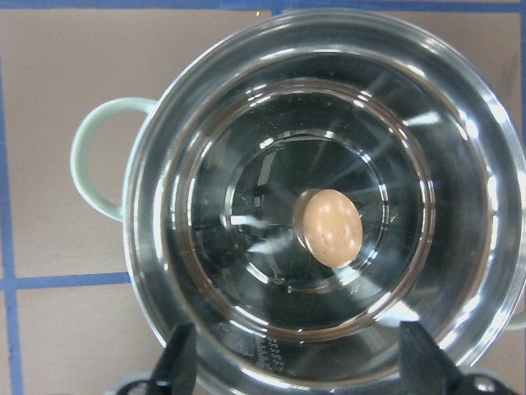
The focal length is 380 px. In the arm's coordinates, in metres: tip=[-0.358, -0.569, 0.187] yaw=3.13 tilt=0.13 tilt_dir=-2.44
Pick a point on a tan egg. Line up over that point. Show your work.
Tan egg: pixel (333, 232)
Going straight down, the gripper lands at: (264, 267)
Offset right in the picture ≈ 0.043 m
Offset up in the picture ≈ 0.032 m
Picture right, in the arm's axes = (cos(yaw), sin(yaw)) = (cos(3.13), sin(3.13)) = (-1.000, 0.012)
Picture up, in the arm's axes = (-sin(yaw), cos(yaw)) = (-0.012, -1.000)
Move = offset right × picture right + offset up × picture up = 0.043 × (-1.000, 0.012) + 0.032 × (-0.012, -1.000) = (-0.043, -0.031) m
Goal = tip + move = (-0.358, -0.569) + (-0.043, -0.031) = (-0.401, -0.600) m
Distance to move = √((-0.043)² + (-0.031)²) = 0.053 m
Already lined up (within 0.02 m)? 0.053 ≥ 0.02, so no
